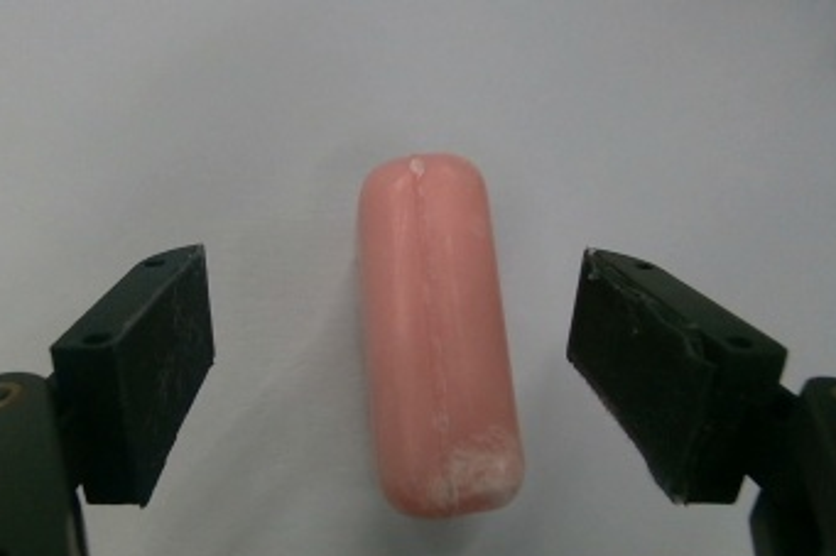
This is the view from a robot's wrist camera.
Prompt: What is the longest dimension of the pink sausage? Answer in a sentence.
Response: The actual length of the pink sausage is close to 76 mm.

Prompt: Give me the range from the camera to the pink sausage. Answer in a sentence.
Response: The camera sees the pink sausage at a depth of 108 mm.

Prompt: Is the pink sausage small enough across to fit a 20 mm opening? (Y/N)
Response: N

